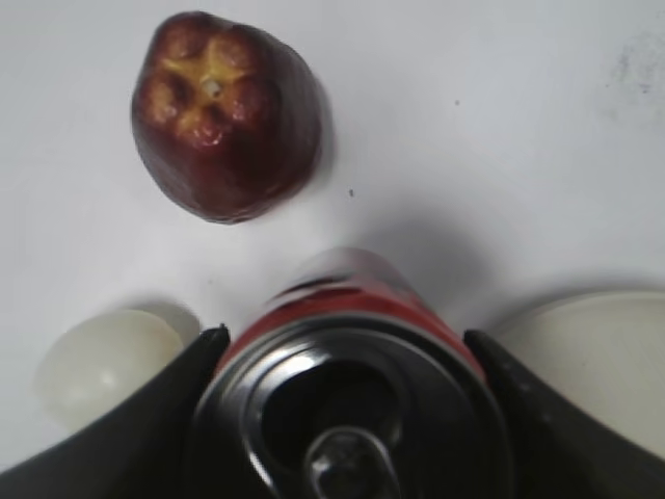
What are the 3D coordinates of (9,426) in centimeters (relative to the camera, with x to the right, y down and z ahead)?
(-14.6, 8.6, 23.1)

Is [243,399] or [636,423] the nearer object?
[243,399]

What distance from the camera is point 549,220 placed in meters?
0.233

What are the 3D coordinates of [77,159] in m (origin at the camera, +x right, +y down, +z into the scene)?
(-0.115, -0.034, 0.228)

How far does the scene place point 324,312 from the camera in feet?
0.285

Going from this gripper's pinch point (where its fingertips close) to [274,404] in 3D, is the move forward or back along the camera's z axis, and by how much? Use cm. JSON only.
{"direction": "back", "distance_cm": 3.5}

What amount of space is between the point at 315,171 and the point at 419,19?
0.268ft

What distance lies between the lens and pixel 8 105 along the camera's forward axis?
227 millimetres

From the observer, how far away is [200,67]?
0.461ft

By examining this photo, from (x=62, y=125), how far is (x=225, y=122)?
124mm

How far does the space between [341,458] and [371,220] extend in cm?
15.9

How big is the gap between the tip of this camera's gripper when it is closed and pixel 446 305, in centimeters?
12.2

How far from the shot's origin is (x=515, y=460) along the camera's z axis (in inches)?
3.41

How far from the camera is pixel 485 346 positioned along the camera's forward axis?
10.8 cm

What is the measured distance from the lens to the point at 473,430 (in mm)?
86

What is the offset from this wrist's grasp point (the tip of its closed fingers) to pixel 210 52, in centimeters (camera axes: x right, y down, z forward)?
(-3.6, -8.2, 2.0)

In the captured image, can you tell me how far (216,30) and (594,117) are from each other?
0.573 feet

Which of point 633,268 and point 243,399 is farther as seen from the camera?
point 633,268

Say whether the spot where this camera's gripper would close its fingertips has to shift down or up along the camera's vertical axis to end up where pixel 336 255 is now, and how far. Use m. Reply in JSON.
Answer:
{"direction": "up", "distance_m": 0.024}

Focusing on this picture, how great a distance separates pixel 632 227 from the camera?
9.17 inches

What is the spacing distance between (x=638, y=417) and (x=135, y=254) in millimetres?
230

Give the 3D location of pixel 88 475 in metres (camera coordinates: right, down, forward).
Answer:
(-0.031, 0.030, 0.065)

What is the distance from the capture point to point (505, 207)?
0.232m

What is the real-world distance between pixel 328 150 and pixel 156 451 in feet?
0.561
